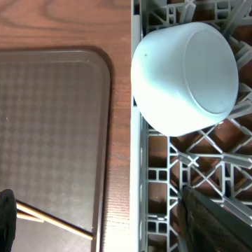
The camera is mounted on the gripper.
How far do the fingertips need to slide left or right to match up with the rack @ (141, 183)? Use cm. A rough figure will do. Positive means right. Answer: +5
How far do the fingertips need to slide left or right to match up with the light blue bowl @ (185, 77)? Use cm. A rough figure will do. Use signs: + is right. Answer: +8
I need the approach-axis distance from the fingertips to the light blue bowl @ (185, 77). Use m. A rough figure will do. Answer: 0.13
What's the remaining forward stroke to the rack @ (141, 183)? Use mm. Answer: 125
